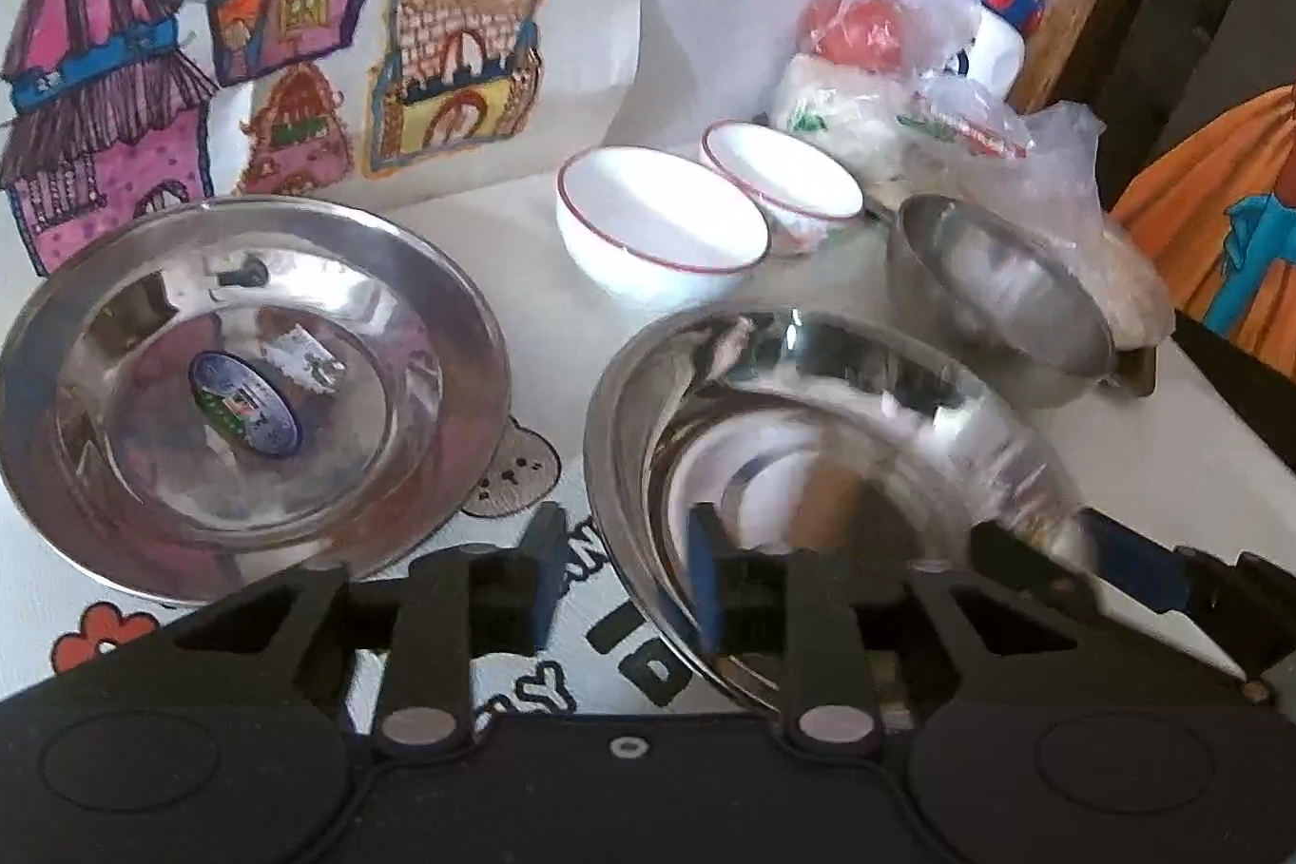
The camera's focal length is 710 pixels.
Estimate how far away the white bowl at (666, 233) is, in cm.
27.8
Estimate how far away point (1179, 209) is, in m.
0.676
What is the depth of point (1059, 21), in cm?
44.5
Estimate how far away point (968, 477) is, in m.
0.226
